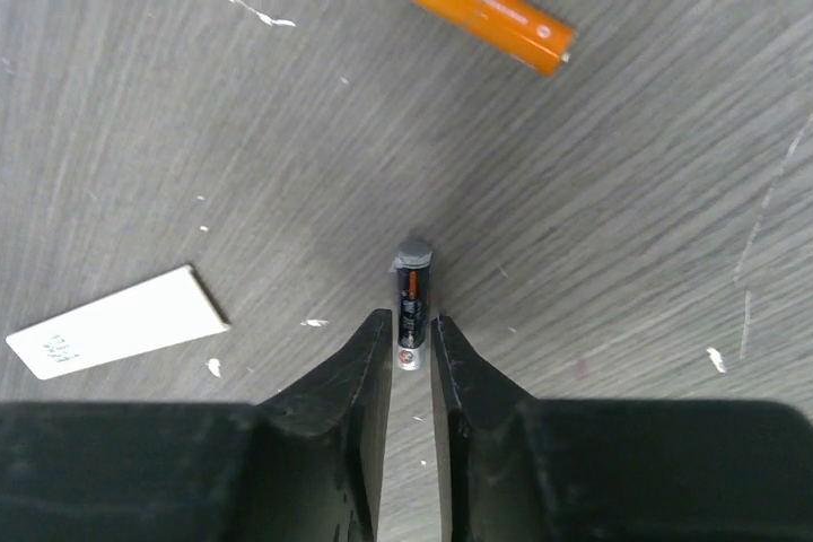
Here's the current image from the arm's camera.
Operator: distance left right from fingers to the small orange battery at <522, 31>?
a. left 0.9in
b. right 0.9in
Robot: b
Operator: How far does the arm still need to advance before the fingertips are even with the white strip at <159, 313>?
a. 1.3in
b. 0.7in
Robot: a
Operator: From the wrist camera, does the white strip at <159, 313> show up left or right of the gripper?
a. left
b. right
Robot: a
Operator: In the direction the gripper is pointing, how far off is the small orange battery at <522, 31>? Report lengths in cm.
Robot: 1.9cm
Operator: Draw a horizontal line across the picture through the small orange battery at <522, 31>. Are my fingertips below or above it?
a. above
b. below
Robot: b
